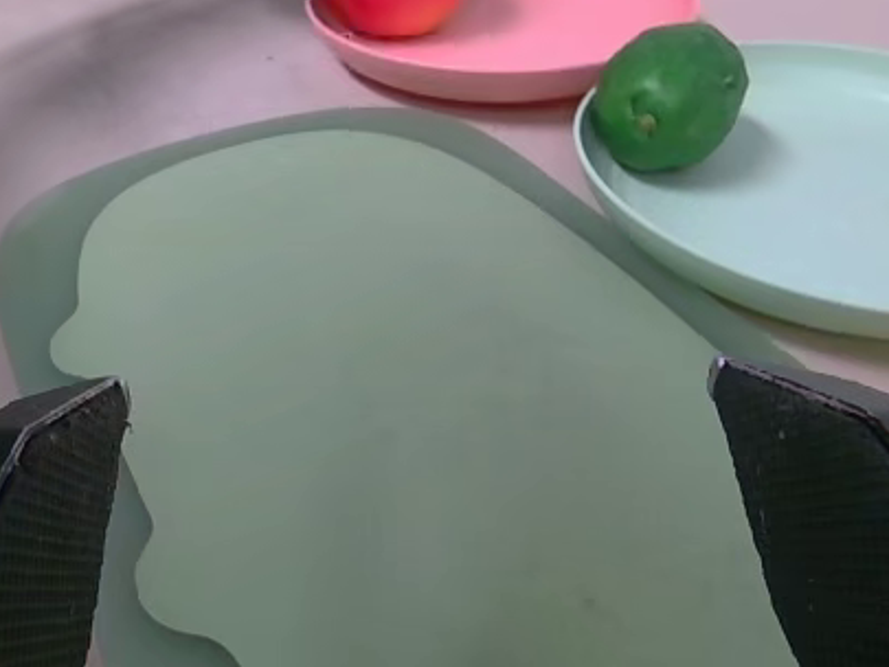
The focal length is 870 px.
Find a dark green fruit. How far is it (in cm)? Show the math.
Location: (668, 99)
Endpoints: (612, 155), (727, 40)
Apparent size = √((727 - 612)² + (155 - 40)²) = 163 px
Physical size ≈ 5.7 cm
Distance = focal length · physical size / apparent size = 870 · 5.7 / 163 = 30.4 cm
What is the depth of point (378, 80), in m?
0.40
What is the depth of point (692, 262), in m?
0.28
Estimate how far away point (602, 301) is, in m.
0.28
